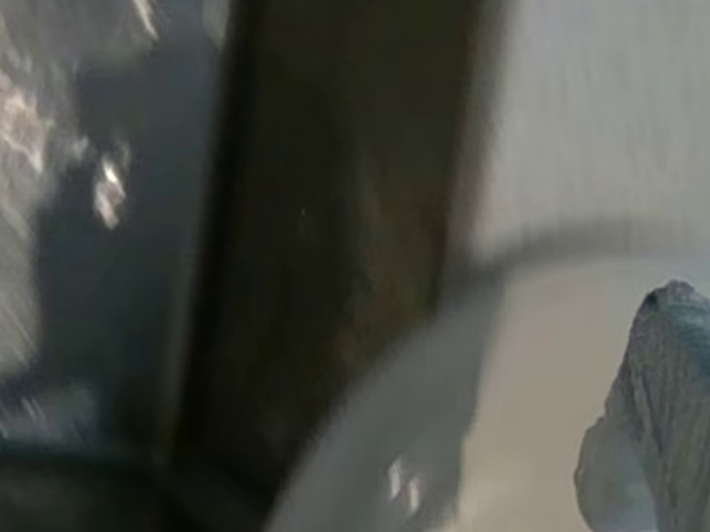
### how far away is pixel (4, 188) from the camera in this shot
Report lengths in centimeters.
about 42.0 cm

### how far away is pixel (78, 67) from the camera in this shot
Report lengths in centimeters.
about 43.6 cm

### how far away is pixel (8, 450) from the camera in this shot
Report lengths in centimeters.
about 40.5 cm

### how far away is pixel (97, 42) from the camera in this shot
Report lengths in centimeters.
about 44.0 cm

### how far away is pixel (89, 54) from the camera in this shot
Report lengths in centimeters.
about 43.8 cm

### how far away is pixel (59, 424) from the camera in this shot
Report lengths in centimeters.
about 41.8 cm

